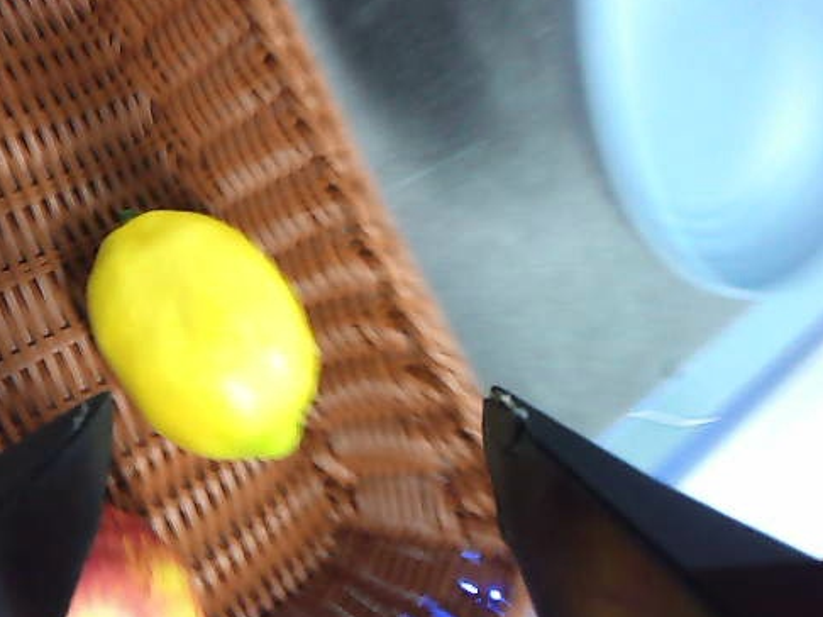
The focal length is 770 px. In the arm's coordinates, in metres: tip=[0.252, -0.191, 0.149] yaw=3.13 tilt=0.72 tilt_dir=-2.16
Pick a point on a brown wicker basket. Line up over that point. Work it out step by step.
Brown wicker basket: pixel (19, 107)
Going straight down, the gripper lands at: (169, 424)
Gap right in the picture ≈ -0.040 m
Gap up in the picture ≈ 0.099 m
Picture right, in the arm's axes = (cos(yaw), sin(yaw)) = (cos(3.13), sin(3.13)) = (-1.000, 0.012)
Picture up, in the arm's axes = (-sin(yaw), cos(yaw)) = (-0.012, -1.000)
Move = gap right × picture right + gap up × picture up = -0.040 × (-1.000, 0.012) + 0.099 × (-0.012, -1.000) = (0.039, -0.099) m
Goal = tip + move = (0.252, -0.191) + (0.039, -0.099) = (0.291, -0.290) m
Length of the move = √(0.039² + (-0.099)²) = 0.106 m
Already lined up (within 0.02 m)? 0.106 ≥ 0.02, so no
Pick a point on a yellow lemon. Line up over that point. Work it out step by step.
Yellow lemon: pixel (205, 333)
Going straight down, the gripper lands at: (169, 424)
Gap right in the picture ≈ 0.006 m
Gap up in the picture ≈ 0.023 m
Picture right, in the arm's axes = (cos(yaw), sin(yaw)) = (cos(3.13), sin(3.13)) = (-1.000, 0.012)
Picture up, in the arm's axes = (-sin(yaw), cos(yaw)) = (-0.012, -1.000)
Move = gap right × picture right + gap up × picture up = 0.006 × (-1.000, 0.012) + 0.023 × (-0.012, -1.000) = (-0.006, -0.023) m
Goal = tip + move = (0.252, -0.191) + (-0.006, -0.023) = (0.246, -0.214) m
Length of the move = √((-0.006)² + (-0.023)²) = 0.024 m
Already lined up (within 0.02 m)? 0.024 ≥ 0.02, so no
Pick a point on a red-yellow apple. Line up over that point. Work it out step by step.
Red-yellow apple: pixel (138, 599)
Going straight down, the gripper lands at: (169, 424)
Gap right in the picture ≈ -0.012 m
Gap up in the picture ≈ -0.039 m
Picture right, in the arm's axes = (cos(yaw), sin(yaw)) = (cos(3.13), sin(3.13)) = (-1.000, 0.012)
Picture up, in the arm's axes = (-sin(yaw), cos(yaw)) = (-0.012, -1.000)
Move = gap right × picture right + gap up × picture up = -0.012 × (-1.000, 0.012) + (-0.039) × (-0.012, -1.000) = (0.012, 0.039) m
Goal = tip + move = (0.252, -0.191) + (0.012, 0.039) = (0.264, -0.152) m
Length of the move = √(0.012² + 0.039²) = 0.041 m
Already lined up (within 0.02 m)? 0.041 ≥ 0.02, so no
